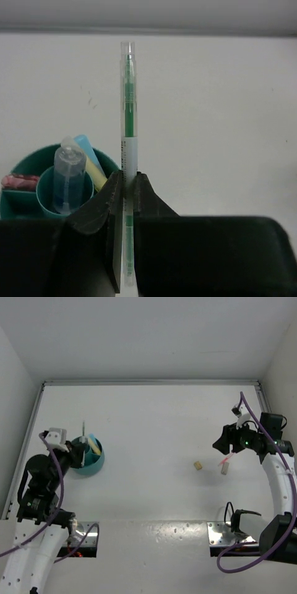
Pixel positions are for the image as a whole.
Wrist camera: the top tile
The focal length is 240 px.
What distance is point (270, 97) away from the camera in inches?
23.85

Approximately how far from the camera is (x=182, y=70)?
0.59 m

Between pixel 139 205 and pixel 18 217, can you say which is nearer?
pixel 139 205

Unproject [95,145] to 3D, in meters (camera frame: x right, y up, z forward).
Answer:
(-0.095, 0.005, 0.427)

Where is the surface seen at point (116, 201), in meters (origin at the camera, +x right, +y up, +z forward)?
(-0.013, -0.022, 0.098)

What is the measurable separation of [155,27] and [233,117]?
1.158 feet

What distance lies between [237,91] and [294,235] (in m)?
0.34

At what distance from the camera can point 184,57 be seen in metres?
0.62

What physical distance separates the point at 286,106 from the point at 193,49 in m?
0.27

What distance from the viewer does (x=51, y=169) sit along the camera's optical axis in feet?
0.88

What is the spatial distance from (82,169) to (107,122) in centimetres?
22.1

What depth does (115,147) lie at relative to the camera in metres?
0.43

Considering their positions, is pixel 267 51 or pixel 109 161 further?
pixel 267 51

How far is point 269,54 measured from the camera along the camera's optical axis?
28.08 inches

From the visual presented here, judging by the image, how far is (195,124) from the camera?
50.6cm

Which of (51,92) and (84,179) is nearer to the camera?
(84,179)

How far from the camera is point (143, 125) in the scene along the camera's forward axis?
0.47 m
